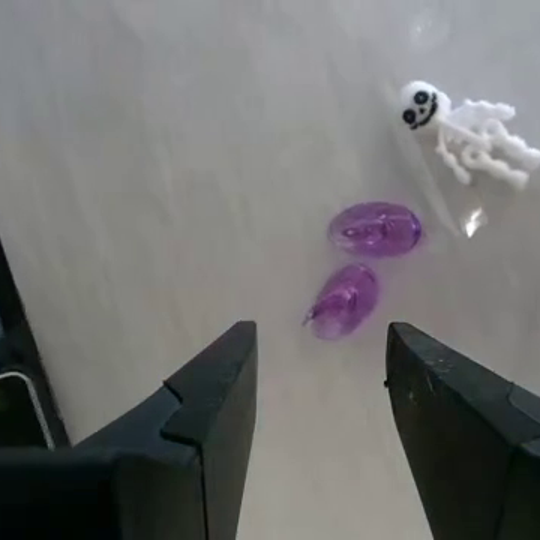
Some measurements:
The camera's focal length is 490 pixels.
1. Imagine arms parked at each side of the frame. Which arm, right or left, would need to stretch more to reach the white skeleton?
left
2. If the camera swivels sideways, in which direction, left or right, does the white skeleton get centred before it is lost?
right
